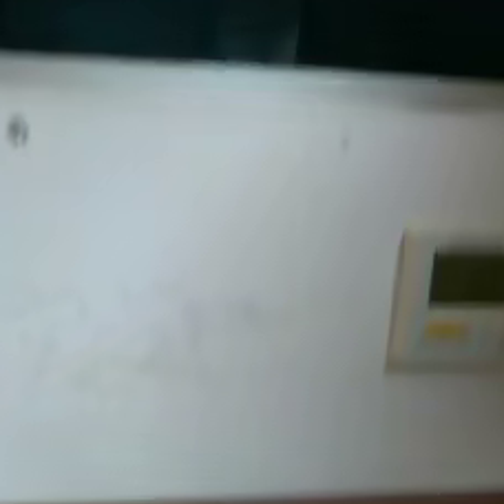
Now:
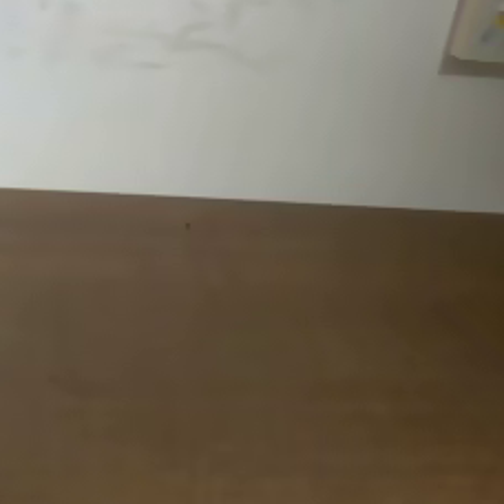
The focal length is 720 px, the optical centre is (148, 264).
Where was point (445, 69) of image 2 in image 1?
[389, 370]
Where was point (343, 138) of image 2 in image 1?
[307, 436]
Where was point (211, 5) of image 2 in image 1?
[175, 335]
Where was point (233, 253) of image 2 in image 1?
out of view
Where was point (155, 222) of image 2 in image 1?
out of view
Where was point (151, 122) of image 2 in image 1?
[128, 438]
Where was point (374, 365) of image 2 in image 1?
out of view
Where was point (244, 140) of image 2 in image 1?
[215, 446]
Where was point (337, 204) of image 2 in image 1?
[309, 497]
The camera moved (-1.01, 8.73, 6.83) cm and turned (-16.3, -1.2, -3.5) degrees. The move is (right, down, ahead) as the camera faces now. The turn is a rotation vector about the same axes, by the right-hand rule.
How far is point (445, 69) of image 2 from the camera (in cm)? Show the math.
Match in image 1: (389, 370)
Lens distortion: small
Corrected for the turn = (389, 370) rotated by (16.3, 1.2, 3.5) degrees = (404, 179)
Disparity in y = 179 - 69 = 110 px
Pixels from centre = 179 - 264 = -85 px
Depth = (focal length * move down - pixels from centre * move ahead) / disparity = (720 * 8.73 - (-85) * 6.83) / 110 = (6285.6 - (-580.55)) / 110 = 6866.15 / 110 = 62.4 cm
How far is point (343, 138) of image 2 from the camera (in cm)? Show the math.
Match in image 1: (307, 436)
Lens distortion: small
Corrected for the turn = (307, 436) rotated by (16.3, 1.2, 3.5) degrees = (314, 238)
Disparity in y = 238 - 138 = 100 px
Pixels from centre = 238 - 264 = -26 px
Depth = (focal length * move down - pixels from centre * move ahead) / disparity = (720 * 8.73 - (-26) * 6.83) / 100 = (6285.6 - (-177.58)) / 100 = 6463.18 / 100 = 64.6 cm
